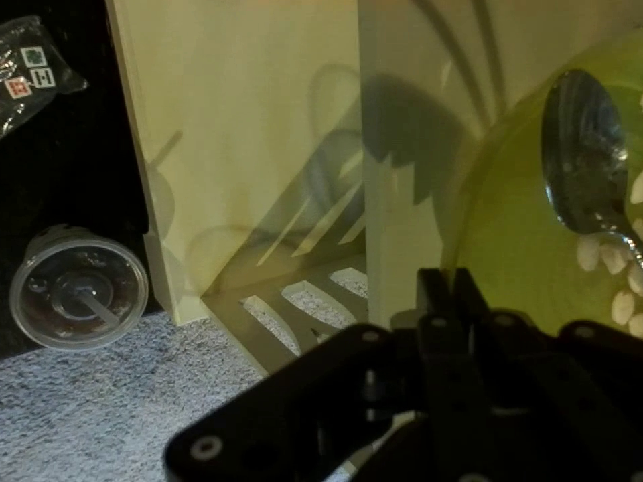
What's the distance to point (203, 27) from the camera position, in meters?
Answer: It's about 0.445 meters away.
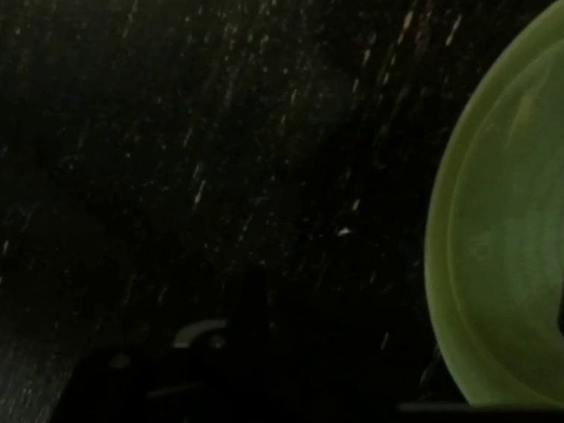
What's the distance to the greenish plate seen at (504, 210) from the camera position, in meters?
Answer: It's about 0.191 meters away.
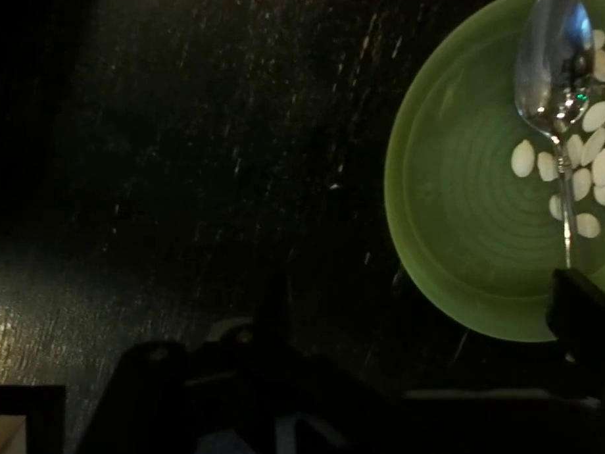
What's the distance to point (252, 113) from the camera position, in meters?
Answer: It's about 0.244 meters away.
